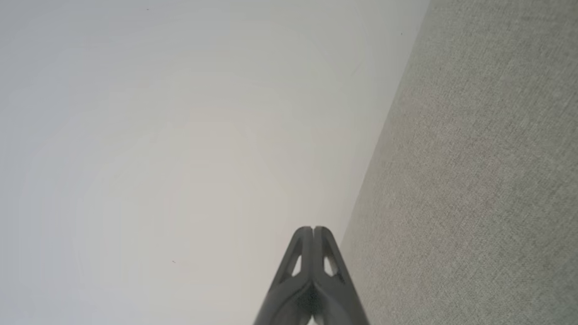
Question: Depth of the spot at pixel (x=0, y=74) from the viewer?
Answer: The spot at pixel (x=0, y=74) sits about 460 mm away.

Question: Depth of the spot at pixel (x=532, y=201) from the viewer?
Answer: The spot at pixel (x=532, y=201) sits about 144 mm away.

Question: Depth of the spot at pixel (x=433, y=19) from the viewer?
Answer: The spot at pixel (x=433, y=19) sits about 300 mm away.

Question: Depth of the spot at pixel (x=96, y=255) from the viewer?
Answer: The spot at pixel (x=96, y=255) sits about 589 mm away.

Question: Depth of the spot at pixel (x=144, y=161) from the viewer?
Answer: The spot at pixel (x=144, y=161) sits about 526 mm away.

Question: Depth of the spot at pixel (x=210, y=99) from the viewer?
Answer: The spot at pixel (x=210, y=99) sits about 495 mm away.

